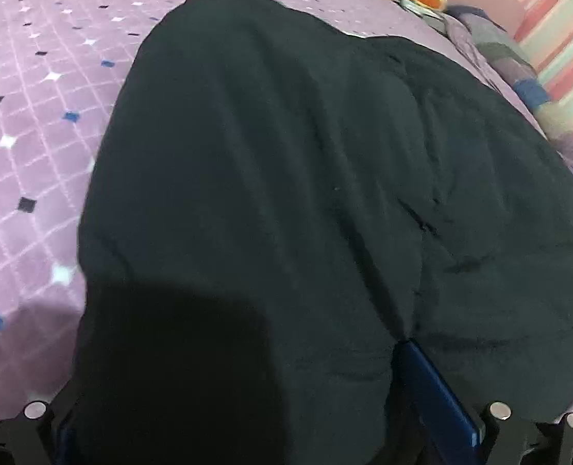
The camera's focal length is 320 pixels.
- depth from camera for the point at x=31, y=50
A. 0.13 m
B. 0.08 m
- A
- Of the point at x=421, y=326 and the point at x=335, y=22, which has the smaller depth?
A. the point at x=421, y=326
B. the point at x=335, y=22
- A
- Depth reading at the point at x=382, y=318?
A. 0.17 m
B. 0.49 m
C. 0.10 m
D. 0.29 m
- C
